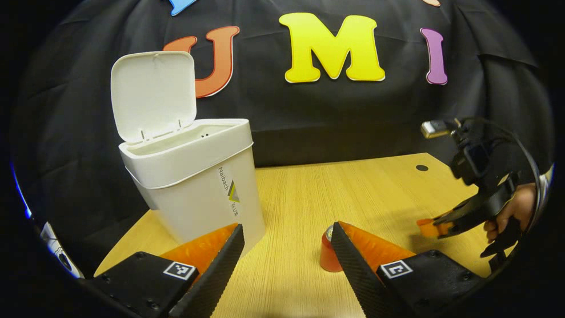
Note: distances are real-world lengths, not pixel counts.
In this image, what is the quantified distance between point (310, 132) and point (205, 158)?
0.432 meters

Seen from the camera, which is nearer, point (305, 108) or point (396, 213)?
point (396, 213)

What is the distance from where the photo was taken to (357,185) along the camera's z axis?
505 mm

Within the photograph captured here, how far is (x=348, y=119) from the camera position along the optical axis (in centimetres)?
55.4

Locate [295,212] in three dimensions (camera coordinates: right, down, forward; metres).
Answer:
(0.030, 0.150, 0.433)

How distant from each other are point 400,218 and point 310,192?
0.259m

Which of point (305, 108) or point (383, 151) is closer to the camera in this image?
point (305, 108)

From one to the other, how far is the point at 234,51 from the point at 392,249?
0.636 metres

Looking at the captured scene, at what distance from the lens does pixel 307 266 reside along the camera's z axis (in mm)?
278

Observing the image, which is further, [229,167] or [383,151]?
[383,151]

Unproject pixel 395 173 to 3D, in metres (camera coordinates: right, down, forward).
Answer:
(0.377, 0.060, 0.530)

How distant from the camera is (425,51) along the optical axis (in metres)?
0.411

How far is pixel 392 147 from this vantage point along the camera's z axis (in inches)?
23.90

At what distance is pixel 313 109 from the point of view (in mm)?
543

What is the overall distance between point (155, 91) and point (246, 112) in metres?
0.315

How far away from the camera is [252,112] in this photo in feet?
1.812

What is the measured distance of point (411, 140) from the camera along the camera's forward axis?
0.588 m

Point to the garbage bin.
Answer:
(195, 187)
